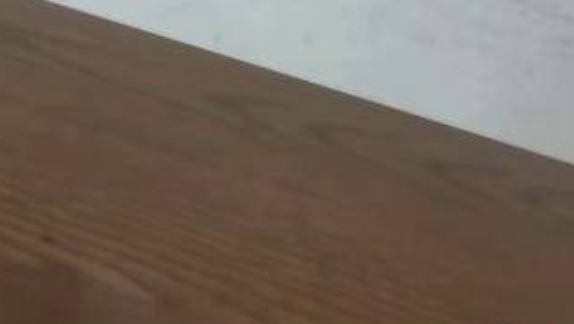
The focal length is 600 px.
Prompt: Report the depth value at point x=39, y=211. (Unit: inches) Answer in a sentence.
Response: Point x=39, y=211 sits about 13.4 inches away.

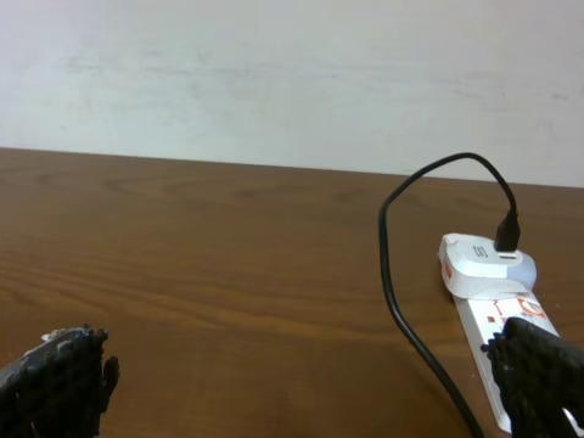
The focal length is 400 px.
Prompt: Report the depth value at point x=84, y=130. (Unit: inches) Answer in a sentence.
Response: Point x=84, y=130 sits about 25.7 inches away.

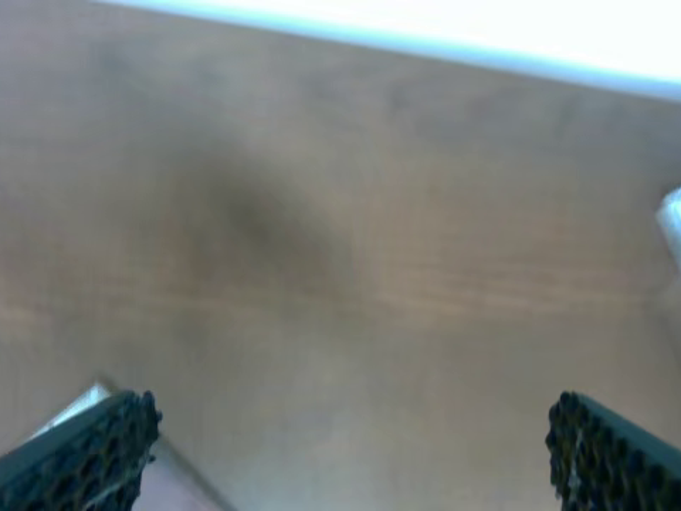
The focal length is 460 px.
Prompt: Report the depth value at point x=159, y=166. (Unit: inches) Answer in a sentence.
Response: Point x=159, y=166 sits about 15.7 inches away.

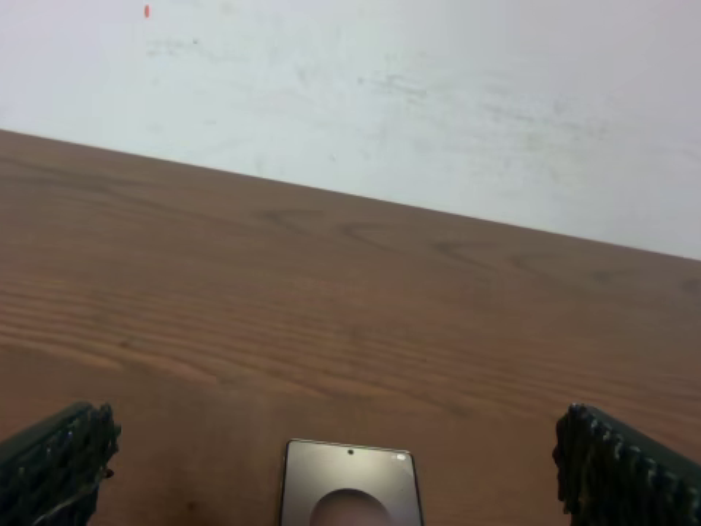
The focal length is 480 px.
Prompt: Report the depth value at point x=580, y=273. (Unit: inches) Answer in a sentence.
Response: Point x=580, y=273 sits about 22.3 inches away.

